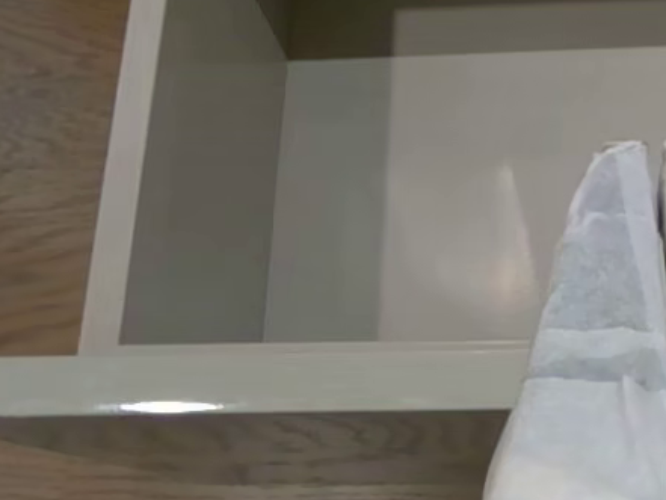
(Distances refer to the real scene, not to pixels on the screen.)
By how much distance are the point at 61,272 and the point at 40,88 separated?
0.215m

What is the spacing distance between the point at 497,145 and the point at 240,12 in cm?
15.1

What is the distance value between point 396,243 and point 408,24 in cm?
13.5

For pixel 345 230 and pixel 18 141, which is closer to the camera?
pixel 345 230

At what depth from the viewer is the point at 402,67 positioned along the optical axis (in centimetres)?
57.3

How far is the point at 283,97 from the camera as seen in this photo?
586 millimetres

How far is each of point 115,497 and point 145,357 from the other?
0.668 meters

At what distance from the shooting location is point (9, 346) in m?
1.029

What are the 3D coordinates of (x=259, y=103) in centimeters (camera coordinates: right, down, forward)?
(-3.6, -7.9, 54.7)

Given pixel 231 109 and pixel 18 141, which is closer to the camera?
pixel 231 109

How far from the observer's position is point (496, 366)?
0.967 feet

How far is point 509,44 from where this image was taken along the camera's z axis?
56.1 cm

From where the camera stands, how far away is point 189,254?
458mm

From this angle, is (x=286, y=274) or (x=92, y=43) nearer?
(x=286, y=274)

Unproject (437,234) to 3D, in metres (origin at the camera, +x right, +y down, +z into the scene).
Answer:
(0.058, -0.008, 0.536)

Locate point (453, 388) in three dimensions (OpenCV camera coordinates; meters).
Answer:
(0.037, 0.042, 0.297)

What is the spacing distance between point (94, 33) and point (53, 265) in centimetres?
26.3

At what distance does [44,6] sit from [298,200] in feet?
2.368

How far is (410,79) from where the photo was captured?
0.570 m

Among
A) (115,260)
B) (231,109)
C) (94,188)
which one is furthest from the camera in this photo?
(94,188)

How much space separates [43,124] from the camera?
44.36 inches

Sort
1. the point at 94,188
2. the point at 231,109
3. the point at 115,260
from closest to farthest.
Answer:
the point at 115,260 < the point at 231,109 < the point at 94,188

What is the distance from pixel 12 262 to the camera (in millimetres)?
1081
